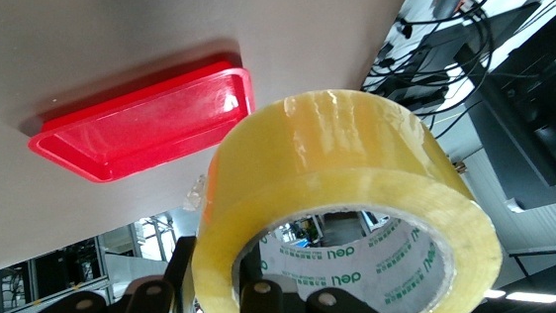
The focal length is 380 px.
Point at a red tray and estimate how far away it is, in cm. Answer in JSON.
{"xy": [156, 124], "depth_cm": 67.2}
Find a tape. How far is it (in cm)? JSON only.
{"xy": [324, 151], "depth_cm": 11.3}
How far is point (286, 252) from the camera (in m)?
0.183
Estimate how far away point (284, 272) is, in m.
0.174
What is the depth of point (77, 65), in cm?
46.9
